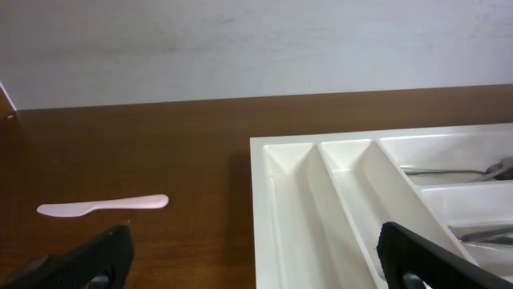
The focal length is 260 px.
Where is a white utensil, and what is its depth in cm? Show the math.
Pixel: (155, 201)
Edge pixels: (39, 212), (167, 201)
Size in the image = √((167 - 39)² + (212 - 201)²) = 128 px
Real size ≈ 17.0 cm
Depth = focal length × real size / size in the image = 260 × 17.0 / 128 = 34.5 cm
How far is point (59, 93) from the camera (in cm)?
59.1
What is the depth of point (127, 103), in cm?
61.4
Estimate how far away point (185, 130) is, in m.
0.499
